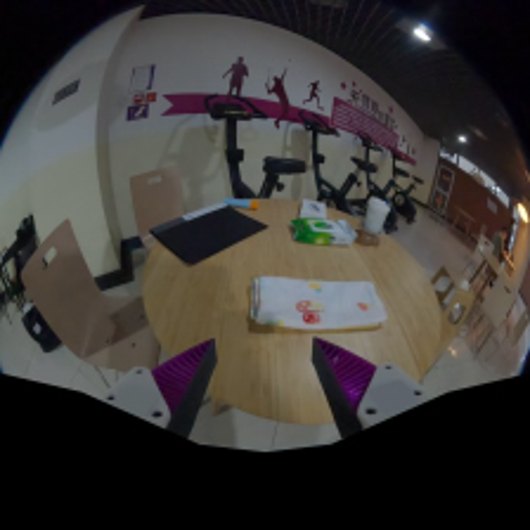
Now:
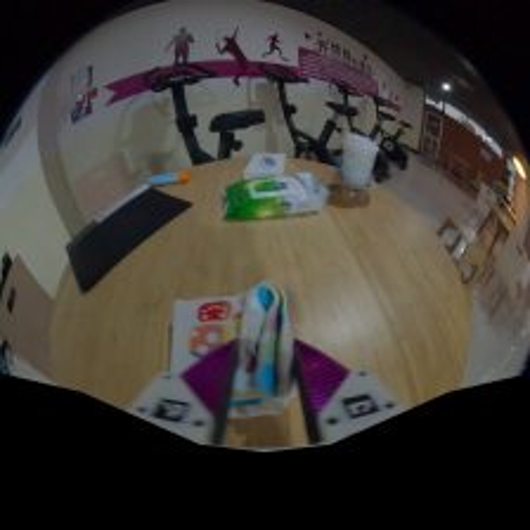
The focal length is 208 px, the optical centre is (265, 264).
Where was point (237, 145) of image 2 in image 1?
[280, 187]
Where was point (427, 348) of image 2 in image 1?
[412, 320]
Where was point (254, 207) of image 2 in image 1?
[314, 236]
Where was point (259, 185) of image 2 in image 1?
[316, 223]
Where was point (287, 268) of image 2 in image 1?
[335, 271]
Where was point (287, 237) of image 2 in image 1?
[333, 257]
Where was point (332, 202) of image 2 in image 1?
[357, 241]
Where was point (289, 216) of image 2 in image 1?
[333, 245]
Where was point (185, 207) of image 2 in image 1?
[264, 226]
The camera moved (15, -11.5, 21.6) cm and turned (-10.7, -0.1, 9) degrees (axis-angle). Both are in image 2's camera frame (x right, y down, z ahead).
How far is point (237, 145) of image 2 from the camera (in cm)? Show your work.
Match in image 1: (280, 187)
Lens distortion: too large to triangulate
Depth: about 96.7 cm
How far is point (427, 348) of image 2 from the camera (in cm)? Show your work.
Match in image 1: (412, 320)
Lens distortion: too large to triangulate
Depth: about 20.3 cm
